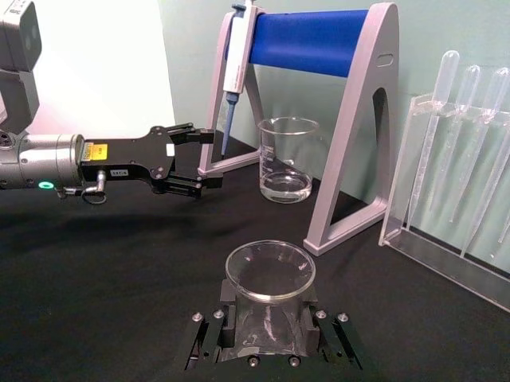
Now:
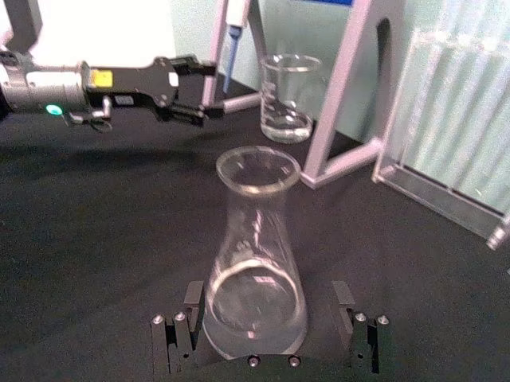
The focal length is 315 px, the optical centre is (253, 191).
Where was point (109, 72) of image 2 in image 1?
[104, 145]
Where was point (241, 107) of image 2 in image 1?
[239, 165]
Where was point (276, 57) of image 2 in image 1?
[272, 120]
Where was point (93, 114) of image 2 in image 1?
[86, 189]
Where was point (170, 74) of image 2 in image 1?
[167, 145]
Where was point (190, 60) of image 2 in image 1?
[186, 128]
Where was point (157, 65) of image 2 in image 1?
[153, 135]
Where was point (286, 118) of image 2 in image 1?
[285, 178]
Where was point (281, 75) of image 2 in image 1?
[279, 137]
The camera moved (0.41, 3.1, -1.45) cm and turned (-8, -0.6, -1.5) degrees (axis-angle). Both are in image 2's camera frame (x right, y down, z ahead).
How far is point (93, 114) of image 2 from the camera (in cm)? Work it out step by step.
In image 1: (86, 189)
Lens distortion: small
With the camera's turn undone = (86, 189) rotated by (8, 0.6, 1.5) degrees = (89, 140)
Parallax in y = 140 - 114 = 26 px
Pixels from centre = 140 - 191 = -51 px
Depth = (focal length · move down - pixels from centre · move ahead) / parallax = (315 · 3.1 - (-51) · (-1.45)) / 26 = (976.5 - 73.95) / 26 = 902.55 / 26 = 34.7 cm
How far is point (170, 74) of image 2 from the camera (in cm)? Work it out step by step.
In image 1: (167, 145)
Lens distortion: small
With the camera's turn undone = (167, 145) rotated by (8, 0.6, 1.5) degrees = (170, 97)
Parallax in y = 97 - 74 = 23 px
Pixels from centre = 97 - 191 = -94 px
Depth = (focal length · move down - pixels from centre · move ahead) / parallax = (315 · 3.1 - (-94) · (-1.45)) / 23 = (976.5 - 136.3) / 23 = 840.2 / 23 = 36.5 cm
